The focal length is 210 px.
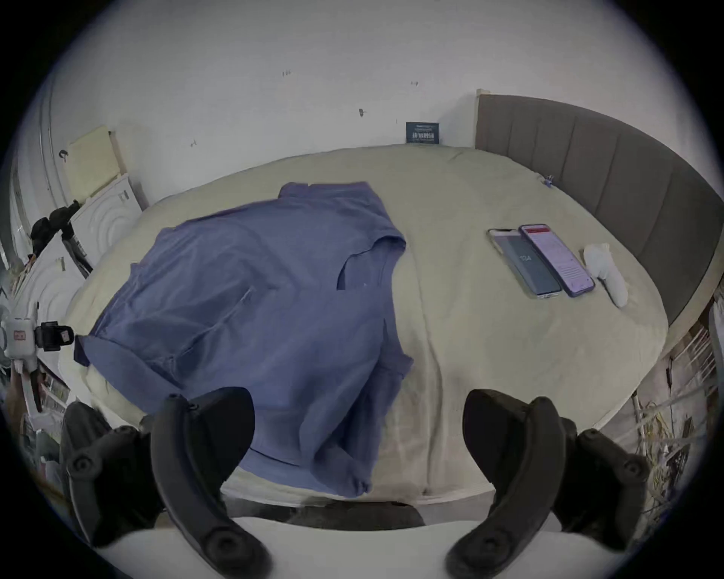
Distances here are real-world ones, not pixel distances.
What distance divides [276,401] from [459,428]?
16.7 centimetres

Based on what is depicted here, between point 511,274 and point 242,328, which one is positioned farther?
point 511,274

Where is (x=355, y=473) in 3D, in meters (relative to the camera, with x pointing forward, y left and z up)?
(0.122, 0.005, -0.138)

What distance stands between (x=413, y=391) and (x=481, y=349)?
8.2 cm

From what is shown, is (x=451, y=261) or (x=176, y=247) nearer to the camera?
(x=451, y=261)

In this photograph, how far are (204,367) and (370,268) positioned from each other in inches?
9.54

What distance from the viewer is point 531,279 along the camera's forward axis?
234mm

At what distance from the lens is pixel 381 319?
0.213 meters

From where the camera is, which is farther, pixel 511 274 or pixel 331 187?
pixel 331 187

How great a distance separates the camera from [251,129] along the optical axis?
32.08 inches

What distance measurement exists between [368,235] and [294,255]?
0.363ft

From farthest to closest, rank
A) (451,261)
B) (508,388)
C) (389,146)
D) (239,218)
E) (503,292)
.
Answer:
(389,146)
(239,218)
(451,261)
(503,292)
(508,388)

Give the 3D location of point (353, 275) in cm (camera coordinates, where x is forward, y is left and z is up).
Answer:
(26.2, 1.1, 1.8)

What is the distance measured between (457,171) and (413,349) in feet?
1.769

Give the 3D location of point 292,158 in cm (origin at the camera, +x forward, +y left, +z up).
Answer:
(86.7, 33.3, 62.7)

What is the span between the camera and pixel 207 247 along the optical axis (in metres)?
0.324

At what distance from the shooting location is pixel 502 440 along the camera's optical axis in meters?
0.062

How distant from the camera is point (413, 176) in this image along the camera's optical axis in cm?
48.2

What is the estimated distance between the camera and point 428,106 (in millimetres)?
784

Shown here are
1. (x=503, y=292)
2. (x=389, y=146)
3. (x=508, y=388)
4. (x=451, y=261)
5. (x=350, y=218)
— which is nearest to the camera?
(x=508, y=388)

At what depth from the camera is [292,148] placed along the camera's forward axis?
0.919 meters

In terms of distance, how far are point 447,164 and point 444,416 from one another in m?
0.663

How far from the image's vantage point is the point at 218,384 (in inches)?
7.45
